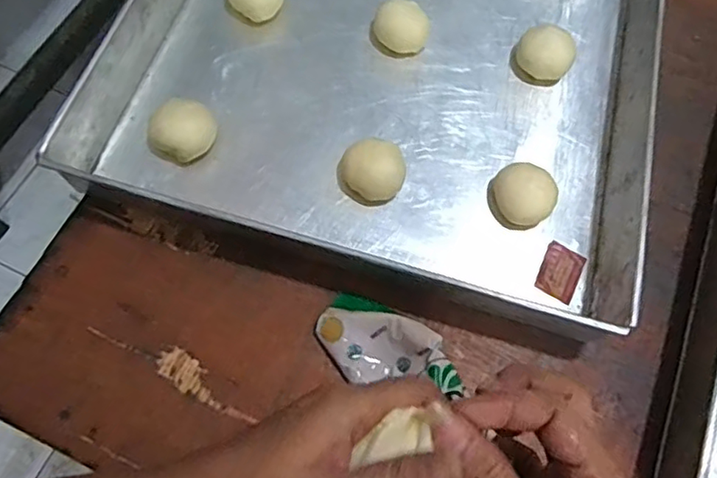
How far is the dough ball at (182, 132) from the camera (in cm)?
45.6
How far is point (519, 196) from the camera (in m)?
0.43
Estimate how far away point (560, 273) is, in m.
0.44
